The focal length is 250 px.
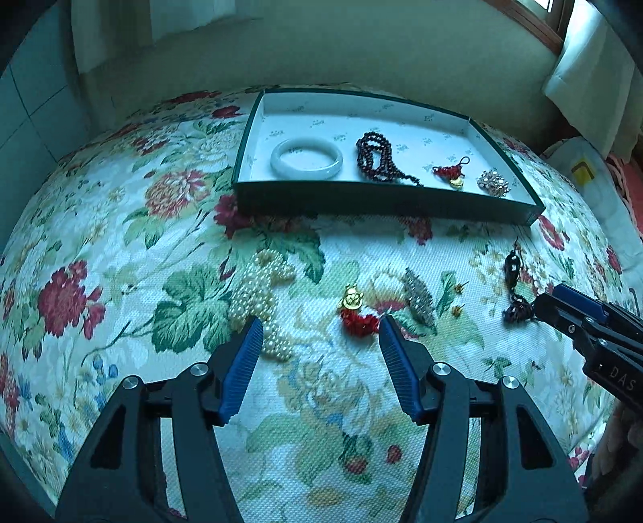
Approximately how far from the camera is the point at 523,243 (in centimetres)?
20.7

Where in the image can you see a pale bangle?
(306, 158)

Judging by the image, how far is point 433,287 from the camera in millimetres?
168

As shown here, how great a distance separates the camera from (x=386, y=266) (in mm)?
174

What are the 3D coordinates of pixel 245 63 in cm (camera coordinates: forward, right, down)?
(39.1, -16.2, -42.2)

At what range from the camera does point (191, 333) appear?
13.4 cm

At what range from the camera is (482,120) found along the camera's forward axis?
51.4 centimetres

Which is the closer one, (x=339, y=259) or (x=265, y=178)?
(x=339, y=259)

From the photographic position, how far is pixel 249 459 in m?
0.10

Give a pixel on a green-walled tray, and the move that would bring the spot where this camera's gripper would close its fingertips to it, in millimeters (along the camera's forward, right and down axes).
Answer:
(386, 201), offset (55, 51, -80)

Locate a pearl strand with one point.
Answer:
(259, 300)

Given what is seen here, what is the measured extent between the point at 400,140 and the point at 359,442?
0.32 m

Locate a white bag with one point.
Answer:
(583, 169)

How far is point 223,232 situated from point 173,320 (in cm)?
7.6

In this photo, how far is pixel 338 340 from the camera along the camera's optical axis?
143 millimetres

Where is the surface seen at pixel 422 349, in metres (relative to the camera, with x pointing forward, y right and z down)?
(0.089, 0.040, 0.036)

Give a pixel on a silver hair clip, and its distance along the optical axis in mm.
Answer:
(420, 295), 156 mm

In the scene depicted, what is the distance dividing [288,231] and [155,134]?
0.911 feet

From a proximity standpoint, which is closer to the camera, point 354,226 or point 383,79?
point 354,226

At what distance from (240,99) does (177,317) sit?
1.329 feet

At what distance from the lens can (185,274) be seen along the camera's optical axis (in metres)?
0.15

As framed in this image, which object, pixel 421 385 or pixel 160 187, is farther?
pixel 160 187
